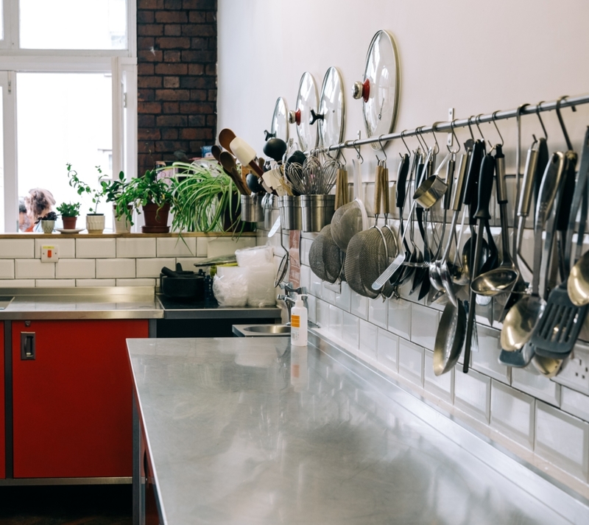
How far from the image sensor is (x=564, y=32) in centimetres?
120

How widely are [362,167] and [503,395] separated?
1020 millimetres

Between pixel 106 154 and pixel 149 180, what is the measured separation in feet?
5.53

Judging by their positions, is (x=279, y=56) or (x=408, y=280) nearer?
(x=408, y=280)

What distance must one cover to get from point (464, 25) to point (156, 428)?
1094mm

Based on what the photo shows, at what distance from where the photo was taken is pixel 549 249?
43.9 inches

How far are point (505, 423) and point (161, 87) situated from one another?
4.29 metres

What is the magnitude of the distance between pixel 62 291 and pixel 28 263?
8.9 inches

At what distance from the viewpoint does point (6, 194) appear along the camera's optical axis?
17.0 ft

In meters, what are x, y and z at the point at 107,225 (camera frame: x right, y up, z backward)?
(-1.45, 0.28, -5.53)

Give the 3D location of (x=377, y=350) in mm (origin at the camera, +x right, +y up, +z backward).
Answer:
(240, -254, -2078)

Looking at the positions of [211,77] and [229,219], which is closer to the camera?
[229,219]

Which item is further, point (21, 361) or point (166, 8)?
point (166, 8)

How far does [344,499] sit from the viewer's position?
1139 mm

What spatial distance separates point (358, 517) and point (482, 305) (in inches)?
21.1

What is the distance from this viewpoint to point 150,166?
202 inches

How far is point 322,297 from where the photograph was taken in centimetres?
261

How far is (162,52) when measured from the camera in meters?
5.13

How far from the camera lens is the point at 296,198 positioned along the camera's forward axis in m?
2.40

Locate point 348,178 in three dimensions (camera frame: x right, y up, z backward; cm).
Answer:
(18, 27, -234)

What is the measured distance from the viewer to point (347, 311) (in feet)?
7.69

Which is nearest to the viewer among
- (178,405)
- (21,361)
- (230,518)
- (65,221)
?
(230,518)

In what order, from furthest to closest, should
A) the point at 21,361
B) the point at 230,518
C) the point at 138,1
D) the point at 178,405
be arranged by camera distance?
the point at 138,1 > the point at 21,361 > the point at 178,405 > the point at 230,518
